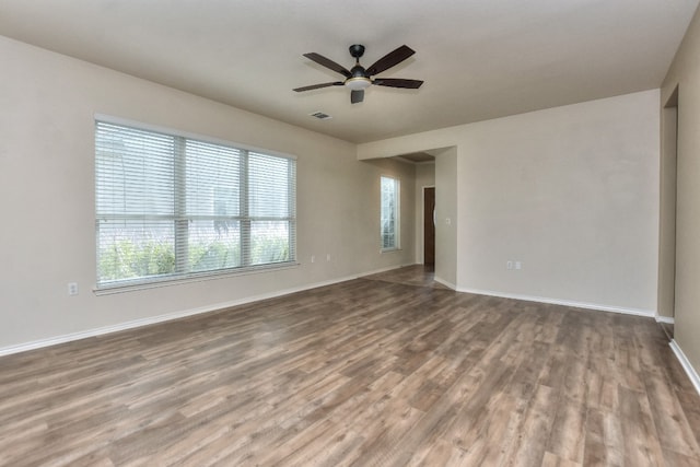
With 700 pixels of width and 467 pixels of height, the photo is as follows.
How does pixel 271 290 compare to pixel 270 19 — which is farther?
pixel 271 290

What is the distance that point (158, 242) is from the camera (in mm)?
3961

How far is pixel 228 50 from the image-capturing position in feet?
10.2

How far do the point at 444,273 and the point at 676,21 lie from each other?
4.40 meters

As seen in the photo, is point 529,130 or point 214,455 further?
point 529,130

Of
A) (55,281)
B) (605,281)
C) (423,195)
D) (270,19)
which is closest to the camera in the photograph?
(270,19)

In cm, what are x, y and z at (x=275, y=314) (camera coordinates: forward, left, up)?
(426, 97, -104)

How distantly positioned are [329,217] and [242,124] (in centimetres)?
227

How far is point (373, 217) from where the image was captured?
7332 millimetres

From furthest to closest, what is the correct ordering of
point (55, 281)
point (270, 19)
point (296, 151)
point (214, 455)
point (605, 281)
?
point (296, 151) > point (605, 281) > point (55, 281) > point (270, 19) > point (214, 455)

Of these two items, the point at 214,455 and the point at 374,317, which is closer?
the point at 214,455

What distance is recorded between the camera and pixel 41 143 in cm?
313

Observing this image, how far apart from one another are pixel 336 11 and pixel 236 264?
3.51 meters

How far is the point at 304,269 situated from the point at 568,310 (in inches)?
156

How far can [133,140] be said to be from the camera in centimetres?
374

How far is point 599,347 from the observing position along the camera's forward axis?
314 cm

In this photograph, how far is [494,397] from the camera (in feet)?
7.34

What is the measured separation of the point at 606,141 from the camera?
434 cm

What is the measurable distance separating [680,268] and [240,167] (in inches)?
202

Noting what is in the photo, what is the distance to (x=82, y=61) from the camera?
3.35 metres

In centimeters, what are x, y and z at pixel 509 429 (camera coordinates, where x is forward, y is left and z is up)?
(190, -91, -112)

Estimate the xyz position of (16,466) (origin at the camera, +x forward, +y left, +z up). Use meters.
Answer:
(1.60, 1.61, -1.13)

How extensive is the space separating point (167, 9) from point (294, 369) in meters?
2.95
